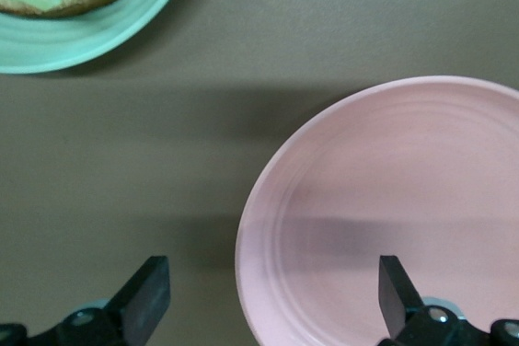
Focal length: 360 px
Question: Should the gripper move to the right or to the left in order to line up with the pink plate @ column 453, row 175?
Answer: Right.

Question: Quick one: in the image, is the pink plate @ column 453, row 175 down or up from the pale green plate @ column 35, row 46?
Answer: Down.

Question: Relative to the pale green plate @ column 35, row 46, tell me if the pink plate @ column 453, row 175 is right or left in the image.
Answer: Right.

Question: Does the gripper overshoot the pink plate @ column 453, row 175 with its fingertips when it advances 5 cm in its pointing direction? True or false?
Answer: True.

